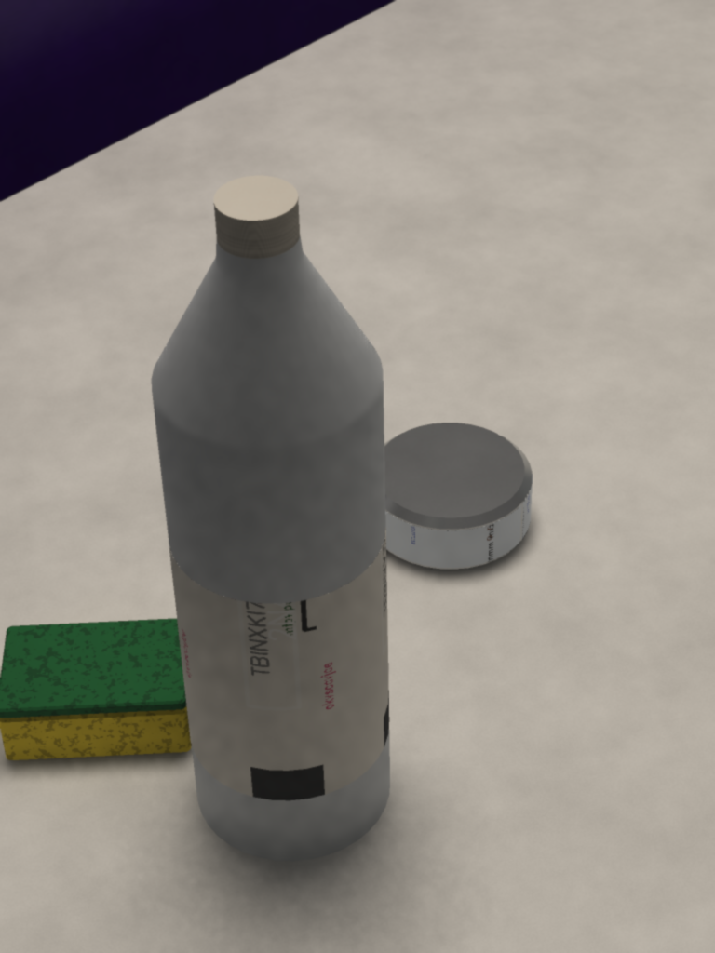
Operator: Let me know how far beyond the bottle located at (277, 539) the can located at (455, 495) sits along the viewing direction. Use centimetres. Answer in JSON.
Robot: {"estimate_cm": 25.3}
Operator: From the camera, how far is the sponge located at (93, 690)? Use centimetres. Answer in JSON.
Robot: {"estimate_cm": 89.8}
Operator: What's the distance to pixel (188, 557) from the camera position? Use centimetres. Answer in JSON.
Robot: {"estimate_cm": 77.0}
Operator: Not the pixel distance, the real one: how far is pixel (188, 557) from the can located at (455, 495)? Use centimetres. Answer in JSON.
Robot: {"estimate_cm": 25.6}
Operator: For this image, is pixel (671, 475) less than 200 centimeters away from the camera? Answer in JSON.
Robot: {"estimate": true}
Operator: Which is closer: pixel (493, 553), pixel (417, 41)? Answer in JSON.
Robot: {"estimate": "pixel (493, 553)"}
